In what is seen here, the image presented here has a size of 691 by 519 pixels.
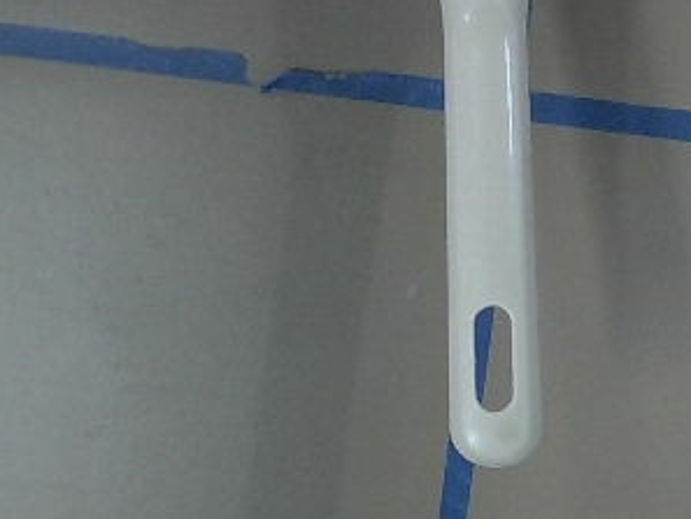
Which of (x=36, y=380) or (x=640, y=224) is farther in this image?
(x=36, y=380)

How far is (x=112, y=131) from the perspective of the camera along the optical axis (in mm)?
369

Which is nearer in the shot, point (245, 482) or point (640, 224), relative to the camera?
point (640, 224)

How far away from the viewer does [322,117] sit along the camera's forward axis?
0.359 metres

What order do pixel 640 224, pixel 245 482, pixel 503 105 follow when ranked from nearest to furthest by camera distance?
pixel 503 105 < pixel 640 224 < pixel 245 482

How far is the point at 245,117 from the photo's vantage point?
362 mm

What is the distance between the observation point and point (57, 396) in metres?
0.387

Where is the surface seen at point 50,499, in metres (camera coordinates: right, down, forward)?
(-0.103, 0.085, 0.395)

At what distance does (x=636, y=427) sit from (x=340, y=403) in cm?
10.3

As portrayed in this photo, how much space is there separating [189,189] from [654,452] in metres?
0.182

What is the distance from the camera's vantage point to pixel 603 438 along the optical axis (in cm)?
36.6

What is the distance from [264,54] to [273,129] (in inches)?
0.93

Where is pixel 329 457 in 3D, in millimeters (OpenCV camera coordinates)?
(-6, 69, 379)

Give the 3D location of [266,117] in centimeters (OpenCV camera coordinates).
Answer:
(-2.5, -4.6, 36.1)

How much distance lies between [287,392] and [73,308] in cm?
7.7

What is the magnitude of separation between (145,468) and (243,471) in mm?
34

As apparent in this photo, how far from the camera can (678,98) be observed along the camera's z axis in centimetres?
34.3

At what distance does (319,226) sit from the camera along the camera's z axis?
365mm

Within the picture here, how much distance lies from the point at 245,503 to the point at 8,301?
0.346 ft

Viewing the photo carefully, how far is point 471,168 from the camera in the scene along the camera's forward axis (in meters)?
0.284

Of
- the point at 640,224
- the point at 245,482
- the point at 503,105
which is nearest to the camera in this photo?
the point at 503,105

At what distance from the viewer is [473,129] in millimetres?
286

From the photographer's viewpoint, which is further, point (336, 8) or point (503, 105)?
point (336, 8)
